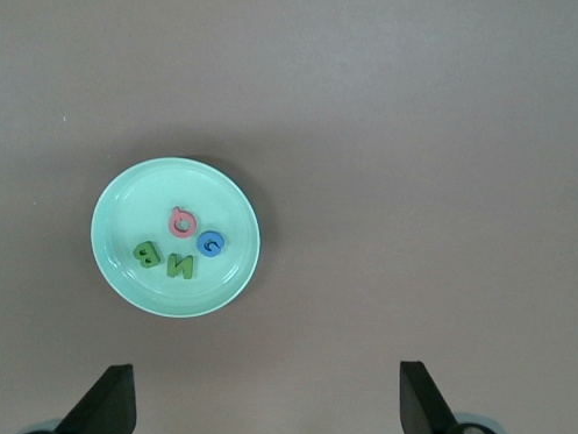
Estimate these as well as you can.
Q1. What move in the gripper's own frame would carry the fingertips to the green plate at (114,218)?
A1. 20.3 cm left; 0.3 cm up; 37.7 cm forward

